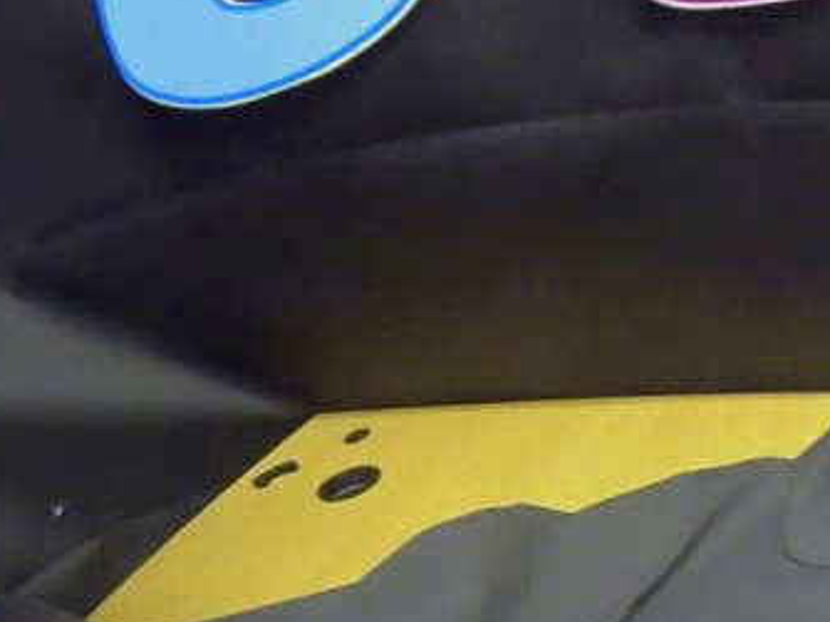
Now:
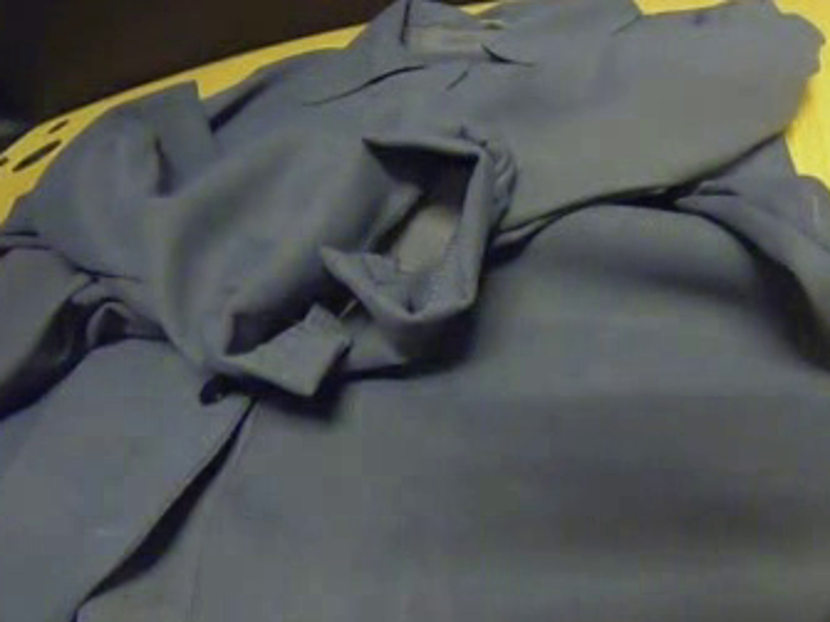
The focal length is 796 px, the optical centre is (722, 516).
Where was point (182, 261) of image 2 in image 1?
out of view
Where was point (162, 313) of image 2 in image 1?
out of view
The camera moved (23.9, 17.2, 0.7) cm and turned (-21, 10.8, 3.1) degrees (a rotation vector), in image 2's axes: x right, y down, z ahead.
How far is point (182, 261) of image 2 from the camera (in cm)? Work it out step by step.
Same point in image 1: out of view, so can't triangulate
Estimated depth ~ 21.9 cm
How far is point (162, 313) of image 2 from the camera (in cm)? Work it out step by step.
Same point in image 1: out of view, so can't triangulate
Estimated depth ~ 21.4 cm
